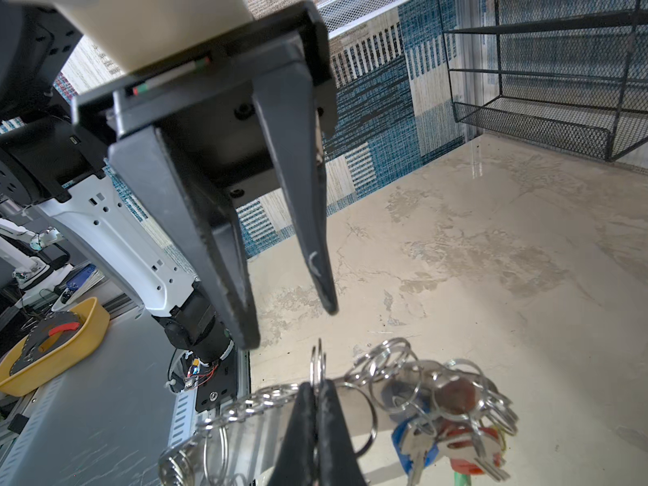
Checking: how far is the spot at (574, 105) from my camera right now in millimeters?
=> 510
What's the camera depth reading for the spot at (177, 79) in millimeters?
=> 95
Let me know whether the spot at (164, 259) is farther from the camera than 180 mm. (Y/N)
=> Y
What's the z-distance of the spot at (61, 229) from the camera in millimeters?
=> 313
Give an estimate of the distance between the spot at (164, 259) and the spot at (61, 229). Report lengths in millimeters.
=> 117
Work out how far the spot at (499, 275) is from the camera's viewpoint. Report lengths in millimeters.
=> 418
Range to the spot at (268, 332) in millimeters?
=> 503
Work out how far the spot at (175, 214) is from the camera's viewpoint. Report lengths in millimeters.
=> 92
